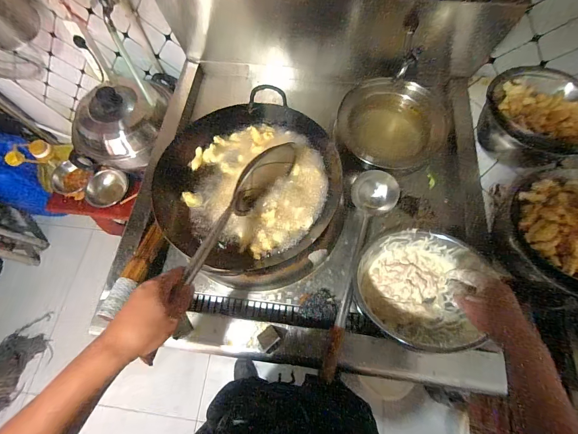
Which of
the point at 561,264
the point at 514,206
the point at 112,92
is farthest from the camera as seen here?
the point at 112,92

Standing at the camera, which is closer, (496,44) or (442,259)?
(442,259)

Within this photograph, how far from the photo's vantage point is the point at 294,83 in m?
0.984

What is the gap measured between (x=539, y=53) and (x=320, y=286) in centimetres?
94.3

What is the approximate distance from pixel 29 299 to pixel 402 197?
1.826 meters

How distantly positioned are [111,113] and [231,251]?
711 millimetres

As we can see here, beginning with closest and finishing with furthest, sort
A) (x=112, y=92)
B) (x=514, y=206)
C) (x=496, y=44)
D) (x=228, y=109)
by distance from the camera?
(x=514, y=206), (x=228, y=109), (x=496, y=44), (x=112, y=92)

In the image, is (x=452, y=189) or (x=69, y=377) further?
(x=452, y=189)

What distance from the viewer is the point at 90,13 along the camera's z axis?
913 millimetres

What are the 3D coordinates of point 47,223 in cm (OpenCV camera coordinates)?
(-131.0, 3.6, 155.5)

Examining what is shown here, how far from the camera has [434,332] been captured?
1.976 ft

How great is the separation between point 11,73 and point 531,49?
185.1cm

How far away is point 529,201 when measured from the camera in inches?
23.34

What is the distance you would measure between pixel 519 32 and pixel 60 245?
2.171 metres

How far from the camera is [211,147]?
72.3 cm

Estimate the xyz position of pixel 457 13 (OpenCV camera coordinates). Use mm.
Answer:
(509, -614, 864)

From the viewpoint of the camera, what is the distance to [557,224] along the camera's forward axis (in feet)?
1.824

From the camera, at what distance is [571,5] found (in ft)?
2.418

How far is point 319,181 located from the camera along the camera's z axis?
667mm

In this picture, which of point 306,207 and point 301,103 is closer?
point 306,207

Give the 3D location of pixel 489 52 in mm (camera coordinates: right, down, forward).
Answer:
(612, -500, 872)

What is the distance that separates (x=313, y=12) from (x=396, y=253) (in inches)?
29.22

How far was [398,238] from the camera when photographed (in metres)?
0.684
